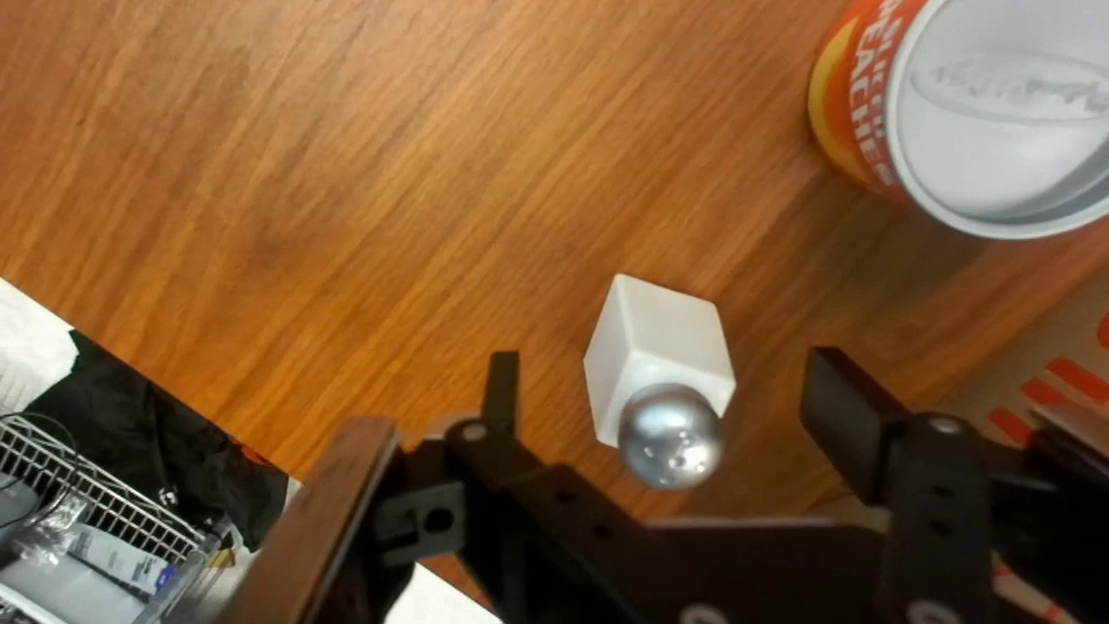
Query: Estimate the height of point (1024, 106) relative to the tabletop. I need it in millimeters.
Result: It's 50 millimetres up.
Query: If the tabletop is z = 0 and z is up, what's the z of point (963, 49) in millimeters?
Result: Its height is 51 millimetres.
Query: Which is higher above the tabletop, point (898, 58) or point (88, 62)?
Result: Point (898, 58) is higher.
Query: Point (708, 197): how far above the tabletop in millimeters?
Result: Its height is 0 millimetres.
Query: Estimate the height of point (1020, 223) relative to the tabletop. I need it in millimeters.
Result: Its height is 52 millimetres.
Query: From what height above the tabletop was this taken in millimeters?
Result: The camera is at 202 millimetres.
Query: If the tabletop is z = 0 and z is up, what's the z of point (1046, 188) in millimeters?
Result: Its height is 50 millimetres.
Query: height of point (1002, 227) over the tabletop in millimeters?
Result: It's 54 millimetres up.
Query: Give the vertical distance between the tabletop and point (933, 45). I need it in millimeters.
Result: It's 51 millimetres up.
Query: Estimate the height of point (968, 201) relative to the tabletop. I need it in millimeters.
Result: It's 51 millimetres up.
